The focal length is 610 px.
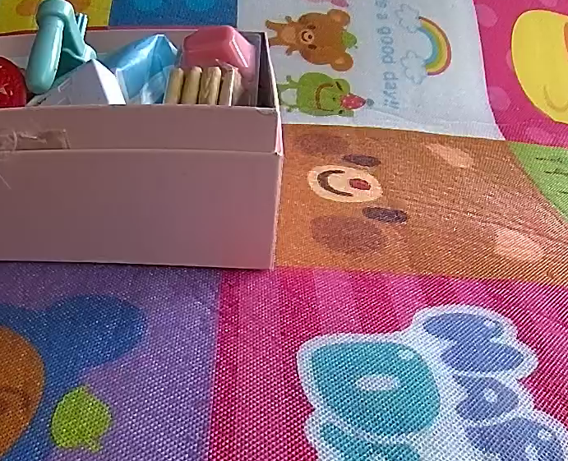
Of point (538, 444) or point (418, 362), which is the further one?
point (418, 362)

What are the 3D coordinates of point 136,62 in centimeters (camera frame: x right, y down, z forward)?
(-7.0, -8.5, 29.0)

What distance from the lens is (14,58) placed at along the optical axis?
37.7 cm

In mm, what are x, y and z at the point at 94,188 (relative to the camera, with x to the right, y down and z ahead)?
(-72, -18, 228)

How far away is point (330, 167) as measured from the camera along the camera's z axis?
0.364 meters

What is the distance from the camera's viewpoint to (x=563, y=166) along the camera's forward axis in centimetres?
41.2

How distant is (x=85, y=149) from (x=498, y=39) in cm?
39.4

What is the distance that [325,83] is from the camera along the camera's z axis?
45.5 cm

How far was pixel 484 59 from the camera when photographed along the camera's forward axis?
47.9 cm

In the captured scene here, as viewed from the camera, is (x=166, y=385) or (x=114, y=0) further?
(x=114, y=0)

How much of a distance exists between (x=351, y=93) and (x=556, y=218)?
0.604ft

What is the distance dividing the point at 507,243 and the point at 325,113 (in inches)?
7.48

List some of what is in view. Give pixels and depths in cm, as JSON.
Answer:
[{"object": "mat", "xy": [347, 305], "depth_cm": 23.5}]

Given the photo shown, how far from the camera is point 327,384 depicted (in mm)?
193

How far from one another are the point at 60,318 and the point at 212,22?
318mm

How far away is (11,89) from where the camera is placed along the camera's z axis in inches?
11.20

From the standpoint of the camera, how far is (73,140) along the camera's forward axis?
0.220 meters

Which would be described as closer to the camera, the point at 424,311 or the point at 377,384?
the point at 377,384
